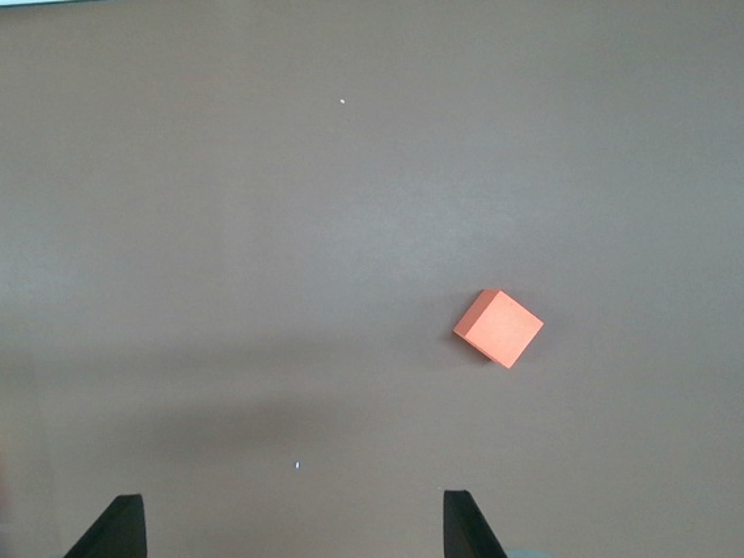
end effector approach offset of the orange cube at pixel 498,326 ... 36.8 centimeters
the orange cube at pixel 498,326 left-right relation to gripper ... Right
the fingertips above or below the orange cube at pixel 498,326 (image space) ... Below
